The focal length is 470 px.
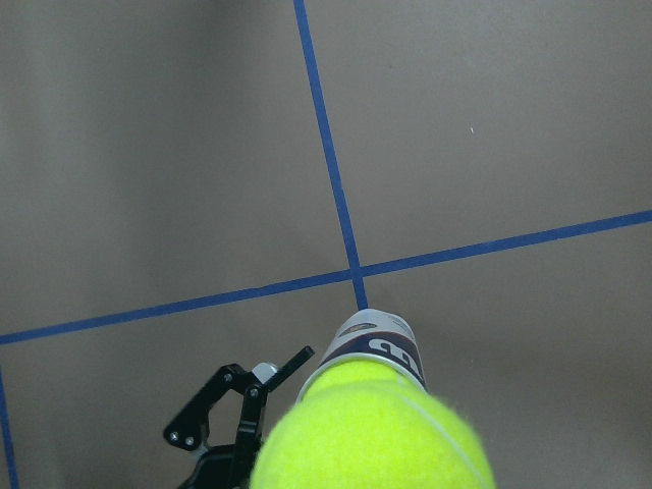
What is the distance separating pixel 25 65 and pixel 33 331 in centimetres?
26.3

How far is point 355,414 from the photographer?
0.481 ft

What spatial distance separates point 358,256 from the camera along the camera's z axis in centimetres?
42.7

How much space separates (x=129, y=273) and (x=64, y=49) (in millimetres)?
230

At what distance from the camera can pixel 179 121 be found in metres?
0.45

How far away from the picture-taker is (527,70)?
1.363ft

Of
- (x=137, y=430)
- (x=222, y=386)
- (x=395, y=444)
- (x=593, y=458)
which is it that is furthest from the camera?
(x=137, y=430)

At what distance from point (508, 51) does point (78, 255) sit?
44.2cm

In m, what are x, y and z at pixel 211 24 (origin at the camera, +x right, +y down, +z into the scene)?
(-0.109, -0.206, 0.445)

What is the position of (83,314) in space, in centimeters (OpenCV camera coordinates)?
(-23.4, 6.9, 45.2)

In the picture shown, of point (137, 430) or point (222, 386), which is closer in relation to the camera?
point (222, 386)

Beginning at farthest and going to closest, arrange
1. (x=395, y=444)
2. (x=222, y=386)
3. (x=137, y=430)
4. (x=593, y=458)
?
(x=137, y=430)
(x=593, y=458)
(x=222, y=386)
(x=395, y=444)

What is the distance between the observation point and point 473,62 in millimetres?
420

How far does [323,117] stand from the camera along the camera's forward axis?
43.2 centimetres

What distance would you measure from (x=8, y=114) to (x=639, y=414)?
2.123 feet

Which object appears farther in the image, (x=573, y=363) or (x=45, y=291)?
(x=45, y=291)

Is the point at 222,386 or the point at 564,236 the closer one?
the point at 222,386

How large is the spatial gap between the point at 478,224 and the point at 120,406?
373 mm

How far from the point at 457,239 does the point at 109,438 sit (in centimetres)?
37.6

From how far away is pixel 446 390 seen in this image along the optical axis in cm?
41.6

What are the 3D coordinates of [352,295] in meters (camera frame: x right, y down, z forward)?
(0.024, 0.048, 0.426)

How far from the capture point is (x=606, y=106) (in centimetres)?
40.8

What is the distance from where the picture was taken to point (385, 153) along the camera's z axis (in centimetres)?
42.6
